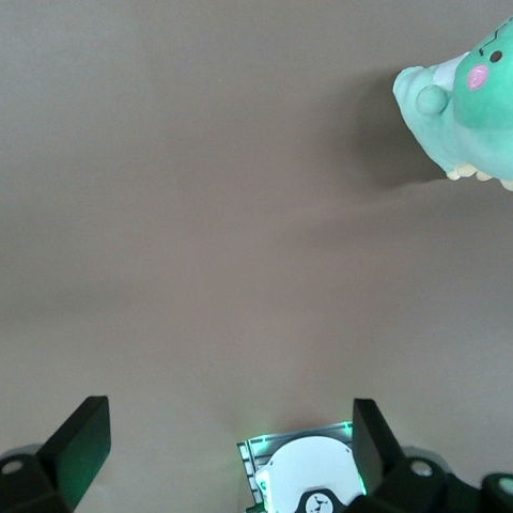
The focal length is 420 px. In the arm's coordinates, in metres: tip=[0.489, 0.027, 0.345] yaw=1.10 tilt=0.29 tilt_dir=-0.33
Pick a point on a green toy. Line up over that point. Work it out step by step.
Green toy: at (506, 111)
Where the gripper would land: (237, 190)
Offset right in the image ≈ 0.201 m
Offset up in the image ≈ 0.098 m
Image right, in the arm's axes = (cos(yaw), sin(yaw)) = (cos(1.10), sin(1.10)) = (0.454, 0.891)
Image up, in the arm's axes = (-sin(yaw), cos(yaw)) = (-0.891, 0.454)
Move = offset right * image right + offset up * image up = 0.201 * (0.454, 0.891) + 0.098 * (-0.891, 0.454) = (0.004, 0.224) m
Target = tip + move = (0.489, 0.027) + (0.004, 0.224) = (0.493, 0.251) m
Distance to move = sqrt(0.004^2 + 0.224^2) = 0.224 m
Lined up to begin with (within 0.02 m)? 0.224 >= 0.02, so no
